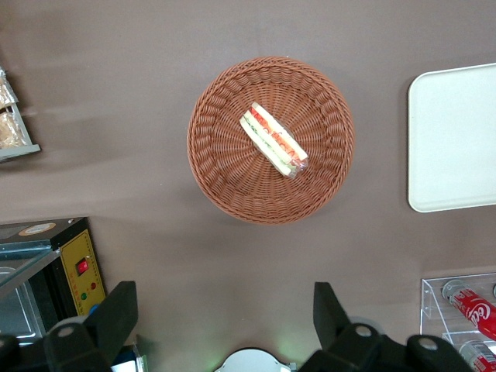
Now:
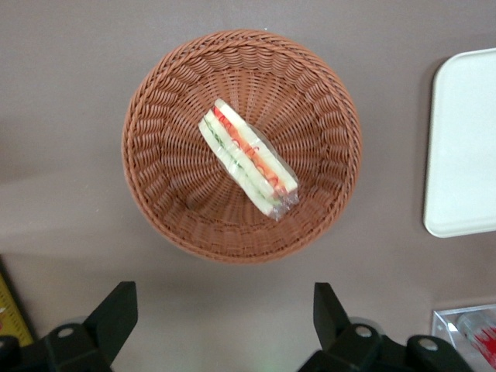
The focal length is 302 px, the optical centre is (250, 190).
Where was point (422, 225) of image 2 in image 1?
[407, 203]
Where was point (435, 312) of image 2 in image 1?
[423, 279]
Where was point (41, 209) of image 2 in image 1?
[121, 182]
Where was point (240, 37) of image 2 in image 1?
[271, 61]
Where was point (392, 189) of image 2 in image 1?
[382, 173]
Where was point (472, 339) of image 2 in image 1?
[452, 299]
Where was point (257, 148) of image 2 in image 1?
[280, 133]
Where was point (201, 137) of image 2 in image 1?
[240, 129]
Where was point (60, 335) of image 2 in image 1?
on the gripper
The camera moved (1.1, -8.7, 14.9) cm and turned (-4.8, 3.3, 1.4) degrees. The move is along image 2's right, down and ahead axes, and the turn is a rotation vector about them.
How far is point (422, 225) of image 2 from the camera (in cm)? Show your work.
Same point in image 1: (407, 203)
Lens distortion: small
Without the rotation = (407, 203) rotated by (4.8, -3.3, -1.4) degrees = (386, 174)
Disparity in y = 174 - 225 = -51 px
Pixels from centre = 174 - 190 = -16 px
Depth = (focal length * move down - pixels from centre * move ahead) / disparity = (302 * (-8.7) - (-16) * 14.9) / (-51) = (-2627.4 - (-238.4)) / (-51) = -2389 / (-51) = 46.8 cm
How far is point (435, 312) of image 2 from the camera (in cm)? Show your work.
Same point in image 1: (423, 279)
Lens distortion: small
Without the rotation = (423, 279) rotated by (4.8, -3.3, -1.4) degrees = (399, 246)
Disparity in y = 246 - 312 = -66 px
Pixels from centre = 246 - 190 = 56 px
Depth = (focal length * move down - pixels from centre * move ahead) / disparity = (302 * (-8.7) - 56 * 14.9) / (-66) = (-2627.4 - 834.4) / (-66) = -3461.8 / (-66) = 52.5 cm
